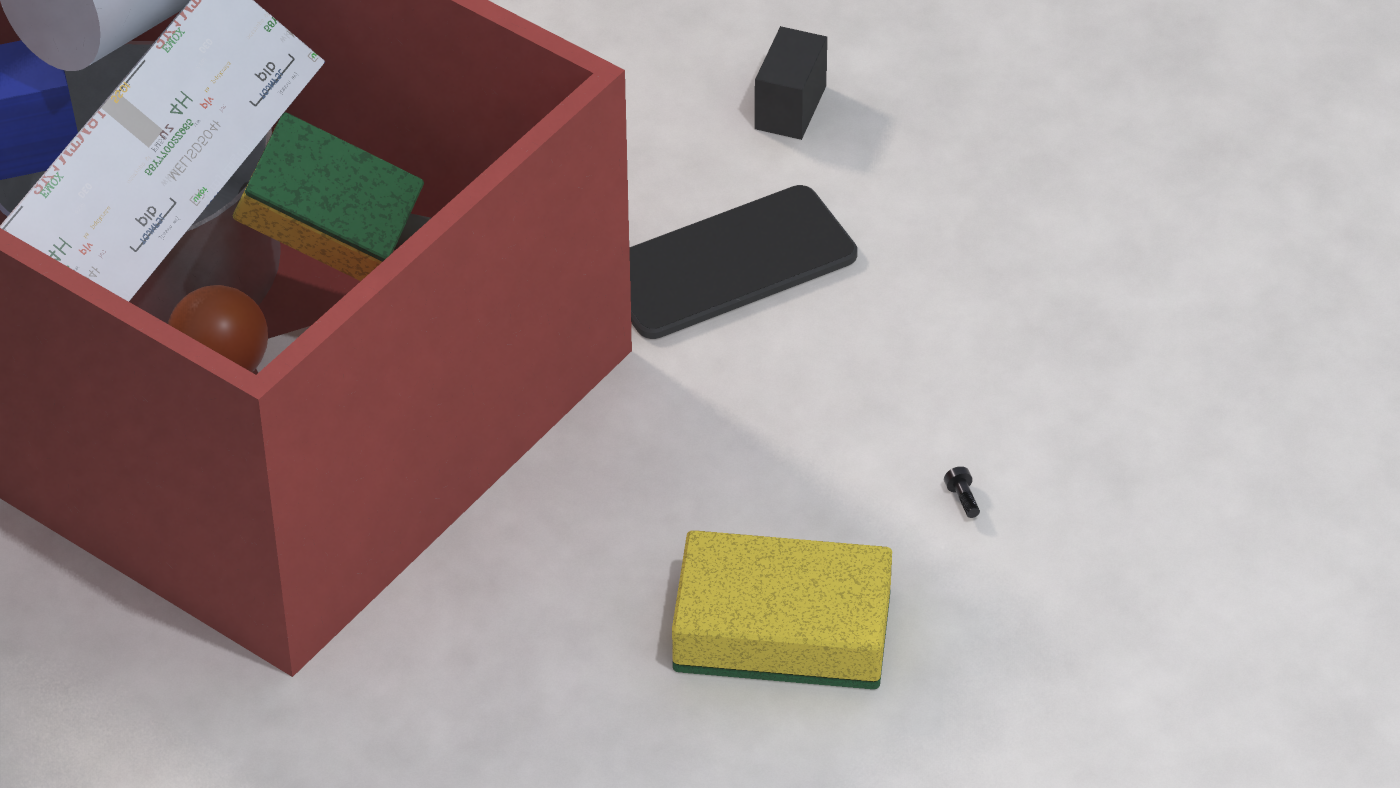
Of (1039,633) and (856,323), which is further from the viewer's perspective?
(856,323)

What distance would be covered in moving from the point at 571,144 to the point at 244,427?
25.3 cm

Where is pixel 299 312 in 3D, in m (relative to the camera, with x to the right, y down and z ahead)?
(-0.233, -0.047, 2.411)

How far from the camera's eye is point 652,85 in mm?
2545

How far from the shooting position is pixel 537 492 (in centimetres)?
231.9

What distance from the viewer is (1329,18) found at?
8.474 feet

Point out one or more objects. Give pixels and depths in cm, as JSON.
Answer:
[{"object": "sponge", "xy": [328, 198], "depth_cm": 225.5}]

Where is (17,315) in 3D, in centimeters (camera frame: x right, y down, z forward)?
(-35.7, -4.1, 217.3)

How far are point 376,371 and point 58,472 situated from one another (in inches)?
8.38

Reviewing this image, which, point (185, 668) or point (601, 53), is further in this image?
point (601, 53)

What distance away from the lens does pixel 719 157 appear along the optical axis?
250.1 centimetres

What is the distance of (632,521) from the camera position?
2.304 m

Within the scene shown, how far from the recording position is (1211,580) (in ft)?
7.457

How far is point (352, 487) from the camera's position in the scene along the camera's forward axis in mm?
2190

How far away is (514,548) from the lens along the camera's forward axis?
2.291 meters

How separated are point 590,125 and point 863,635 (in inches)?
12.19

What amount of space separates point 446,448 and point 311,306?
19.7 cm

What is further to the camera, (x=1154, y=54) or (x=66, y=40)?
(x=1154, y=54)
